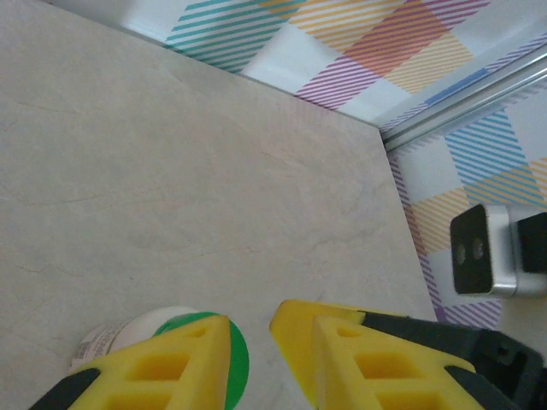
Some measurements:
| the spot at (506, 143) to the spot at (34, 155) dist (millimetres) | 569 |
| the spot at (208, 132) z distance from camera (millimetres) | 309 |
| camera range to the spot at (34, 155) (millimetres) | 207 |
